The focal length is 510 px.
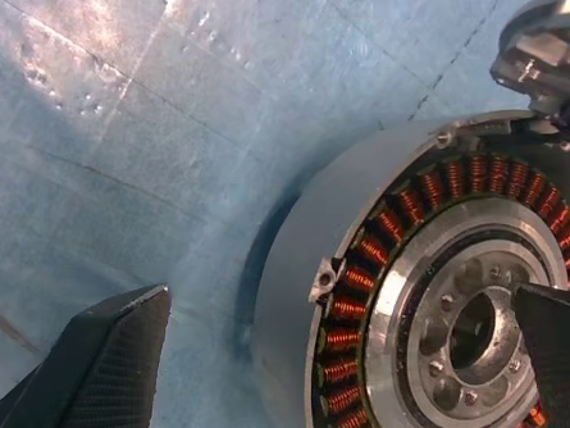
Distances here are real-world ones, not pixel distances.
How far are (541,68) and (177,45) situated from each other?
0.067 meters

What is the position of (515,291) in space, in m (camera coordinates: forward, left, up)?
(0.099, -0.046, -0.015)

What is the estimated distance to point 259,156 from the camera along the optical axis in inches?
4.51

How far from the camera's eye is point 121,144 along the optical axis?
0.100 m

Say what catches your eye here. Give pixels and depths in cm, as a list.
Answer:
- housing (304, 321): 9.0 cm

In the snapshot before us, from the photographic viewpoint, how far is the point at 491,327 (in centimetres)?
10.3

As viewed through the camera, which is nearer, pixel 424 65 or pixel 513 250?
pixel 513 250

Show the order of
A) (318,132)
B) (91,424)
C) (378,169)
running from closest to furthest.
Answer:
(91,424) → (378,169) → (318,132)

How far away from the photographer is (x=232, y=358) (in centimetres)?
11.8

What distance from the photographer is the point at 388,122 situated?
132 mm

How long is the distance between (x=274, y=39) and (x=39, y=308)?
0.075 meters

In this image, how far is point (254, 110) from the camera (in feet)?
0.370

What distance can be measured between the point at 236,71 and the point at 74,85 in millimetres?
33

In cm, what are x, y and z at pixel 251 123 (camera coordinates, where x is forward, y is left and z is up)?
(11.3, 0.7, 2.0)

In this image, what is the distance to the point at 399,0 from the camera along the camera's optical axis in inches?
5.08

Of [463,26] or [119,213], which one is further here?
[463,26]

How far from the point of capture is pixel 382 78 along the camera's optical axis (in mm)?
130

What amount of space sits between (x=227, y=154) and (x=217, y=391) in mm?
55
